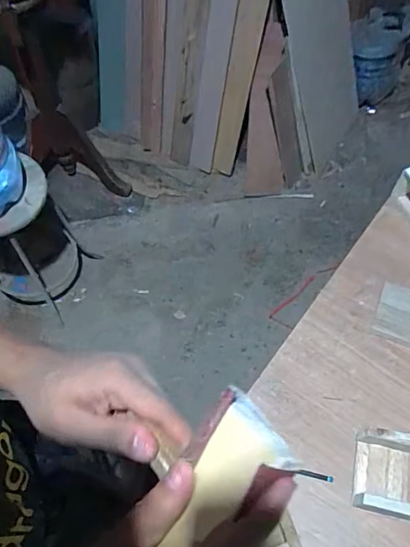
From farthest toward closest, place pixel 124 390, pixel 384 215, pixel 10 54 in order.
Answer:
pixel 10 54, pixel 384 215, pixel 124 390

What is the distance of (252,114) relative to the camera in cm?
174.3

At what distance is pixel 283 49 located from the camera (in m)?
1.605

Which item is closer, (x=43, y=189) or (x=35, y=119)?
(x=43, y=189)

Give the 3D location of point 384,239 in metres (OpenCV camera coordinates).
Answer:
(0.332, -0.052, 0.874)

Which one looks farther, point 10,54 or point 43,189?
point 10,54

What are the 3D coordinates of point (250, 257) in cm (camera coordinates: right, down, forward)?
(16.4, -3.9, 170.2)

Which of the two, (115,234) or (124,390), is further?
(115,234)

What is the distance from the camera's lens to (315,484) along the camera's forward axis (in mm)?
629

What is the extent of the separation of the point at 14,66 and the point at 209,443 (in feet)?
5.775

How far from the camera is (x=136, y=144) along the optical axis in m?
1.879

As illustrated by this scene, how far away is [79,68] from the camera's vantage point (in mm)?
1801

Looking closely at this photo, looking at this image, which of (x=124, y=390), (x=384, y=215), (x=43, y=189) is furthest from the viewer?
(x=43, y=189)

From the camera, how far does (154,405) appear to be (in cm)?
26.4

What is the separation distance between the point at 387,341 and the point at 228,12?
123.1 centimetres

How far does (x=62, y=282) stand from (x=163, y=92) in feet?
2.563

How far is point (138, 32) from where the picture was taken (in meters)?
1.695

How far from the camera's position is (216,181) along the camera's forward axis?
73.06 inches

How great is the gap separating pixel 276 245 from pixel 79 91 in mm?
958

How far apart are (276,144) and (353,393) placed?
4.114 feet

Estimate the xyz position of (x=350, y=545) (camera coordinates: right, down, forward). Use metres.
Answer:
(0.206, 0.389, 0.587)

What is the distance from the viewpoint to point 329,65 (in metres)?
1.752

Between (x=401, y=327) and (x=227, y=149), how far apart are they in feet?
3.995
